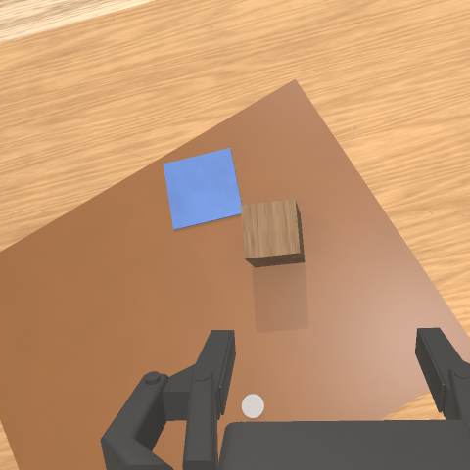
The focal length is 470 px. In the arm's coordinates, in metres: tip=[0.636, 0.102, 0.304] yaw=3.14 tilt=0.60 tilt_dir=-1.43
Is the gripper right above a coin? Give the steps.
Coin: pixel (253, 405)
Where the gripper would land, going straight down: (337, 343)
Offset right in the image ~ -0.071 m
Offset up in the image ~ -0.050 m
Image right, in the arm's axes = (cos(yaw), sin(yaw)) = (cos(3.14), sin(3.14)) = (-1.000, 0.002)
Image up, in the arm's axes = (-sin(yaw), cos(yaw)) = (-0.002, -1.000)
Move = offset right * image right + offset up * image up = -0.071 * (-1.000, 0.002) + (-0.050) * (-0.002, -1.000) = (0.071, 0.050) m
Goal = tip + move = (0.636, 0.102) + (0.071, 0.050) = (0.707, 0.152) m
Length of the move = sqrt(0.071**2 + 0.050**2) = 0.087 m
Lined up (within 0.02 m)? 0.087 >= 0.02, so no
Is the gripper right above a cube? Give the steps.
Cube: pixel (272, 233)
Where the gripper would land, going straight down: (337, 343)
Offset right in the image ~ -0.048 m
Offset up in the image ~ 0.087 m
Image right, in the arm's axes = (cos(yaw), sin(yaw)) = (cos(3.14), sin(3.14)) = (-1.000, 0.002)
Image up, in the arm's axes = (-sin(yaw), cos(yaw)) = (-0.002, -1.000)
Move = offset right * image right + offset up * image up = -0.048 * (-1.000, 0.002) + 0.087 * (-0.002, -1.000) = (0.048, -0.087) m
Goal = tip + move = (0.636, 0.102) + (0.048, -0.087) = (0.684, 0.015) m
Length of the move = sqrt(0.048**2 + (-0.087)**2) = 0.099 m
Lined up (within 0.02 m)? 0.099 >= 0.02, so no
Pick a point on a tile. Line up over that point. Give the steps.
Tile: pixel (203, 189)
Where the gripper would land, going straight down: (337, 343)
Offset right in the image ~ -0.120 m
Offset up in the image ~ 0.141 m
Image right, in the arm's axes = (cos(yaw), sin(yaw)) = (cos(3.14), sin(3.14)) = (-1.000, 0.002)
Image up, in the arm's axes = (-sin(yaw), cos(yaw)) = (-0.002, -1.000)
Move = offset right * image right + offset up * image up = -0.120 * (-1.000, 0.002) + 0.141 * (-0.002, -1.000) = (0.120, -0.141) m
Goal = tip + move = (0.636, 0.102) + (0.120, -0.141) = (0.756, -0.039) m
Length of the move = sqrt(0.120**2 + (-0.141)**2) = 0.185 m
Lined up before the move (within 0.02 m)? 0.185 >= 0.02, so no
